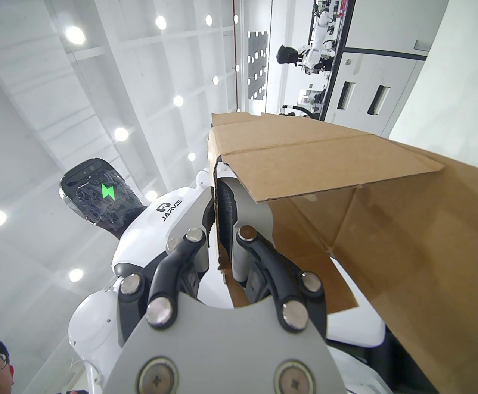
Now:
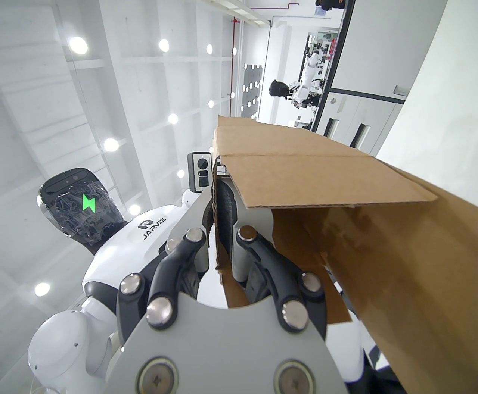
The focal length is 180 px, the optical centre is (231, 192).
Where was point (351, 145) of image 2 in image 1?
[369, 111]
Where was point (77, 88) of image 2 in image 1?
[81, 80]
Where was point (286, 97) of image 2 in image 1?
[296, 63]
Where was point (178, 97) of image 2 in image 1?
[181, 77]
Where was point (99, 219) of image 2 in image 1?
[120, 205]
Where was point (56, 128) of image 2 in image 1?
[67, 123]
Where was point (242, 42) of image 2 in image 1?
[243, 8]
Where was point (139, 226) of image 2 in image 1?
[158, 209]
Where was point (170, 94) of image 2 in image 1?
[172, 75]
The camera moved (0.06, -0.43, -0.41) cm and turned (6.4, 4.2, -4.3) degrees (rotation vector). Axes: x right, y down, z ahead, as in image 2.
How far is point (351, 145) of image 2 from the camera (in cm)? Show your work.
Same point in image 1: (369, 111)
Lens distortion: too large to triangulate
Depth ≈ 80.3 cm
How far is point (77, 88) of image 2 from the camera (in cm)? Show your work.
Same point in image 1: (81, 80)
Lens distortion: too large to triangulate
Depth ≈ 274.4 cm
